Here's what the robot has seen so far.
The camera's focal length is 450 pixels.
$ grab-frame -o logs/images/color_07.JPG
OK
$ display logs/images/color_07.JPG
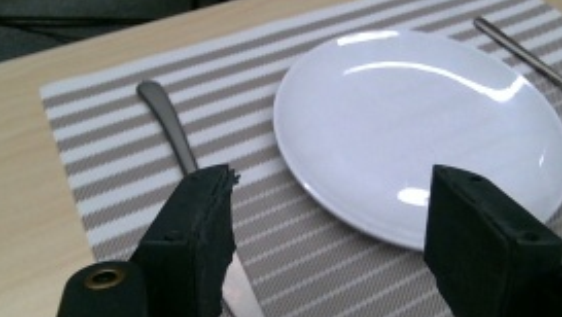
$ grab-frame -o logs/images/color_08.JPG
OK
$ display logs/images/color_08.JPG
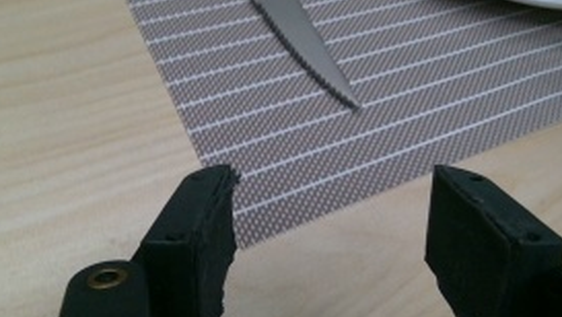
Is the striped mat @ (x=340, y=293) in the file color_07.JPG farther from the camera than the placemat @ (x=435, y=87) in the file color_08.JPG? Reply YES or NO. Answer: YES
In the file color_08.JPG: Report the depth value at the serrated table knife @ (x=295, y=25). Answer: ~20.5 centimeters
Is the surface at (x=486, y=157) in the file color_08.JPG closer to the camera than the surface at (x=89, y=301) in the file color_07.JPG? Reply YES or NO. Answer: NO
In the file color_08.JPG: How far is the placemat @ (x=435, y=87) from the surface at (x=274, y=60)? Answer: ~7.0 centimeters
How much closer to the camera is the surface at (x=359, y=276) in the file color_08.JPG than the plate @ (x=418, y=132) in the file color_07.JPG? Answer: 16.7 centimeters
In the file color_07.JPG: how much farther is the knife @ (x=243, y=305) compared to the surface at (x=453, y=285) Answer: ~14.6 centimeters
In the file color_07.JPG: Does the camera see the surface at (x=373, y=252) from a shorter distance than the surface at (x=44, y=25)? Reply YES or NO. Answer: YES
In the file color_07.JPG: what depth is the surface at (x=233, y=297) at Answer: ~23.8 centimeters
